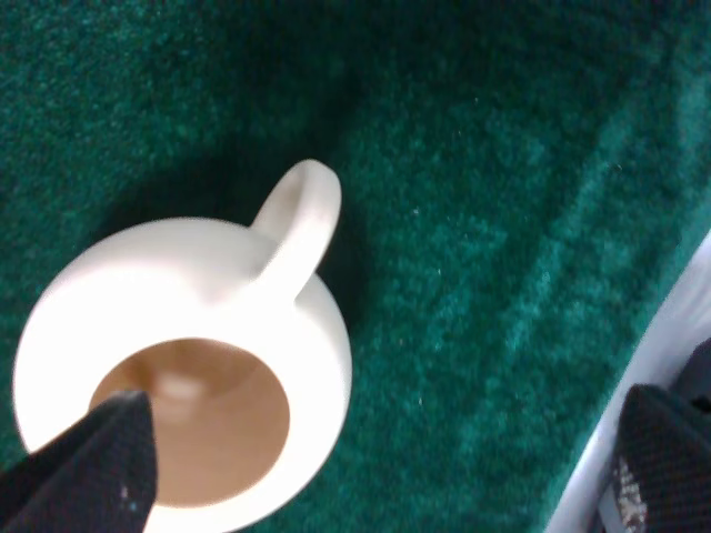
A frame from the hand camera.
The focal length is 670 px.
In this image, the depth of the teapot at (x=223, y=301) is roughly 137 millimeters.
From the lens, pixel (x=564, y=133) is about 199 millimeters away.
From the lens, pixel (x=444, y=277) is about 204 millimeters away.
